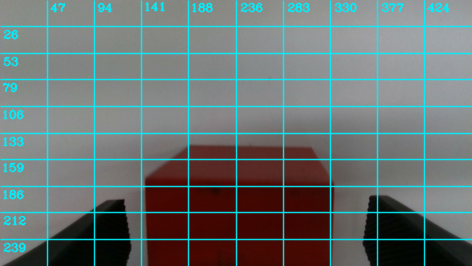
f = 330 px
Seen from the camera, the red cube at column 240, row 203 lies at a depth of 9.6 cm.
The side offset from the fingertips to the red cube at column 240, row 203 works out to 0.4 cm to the left.
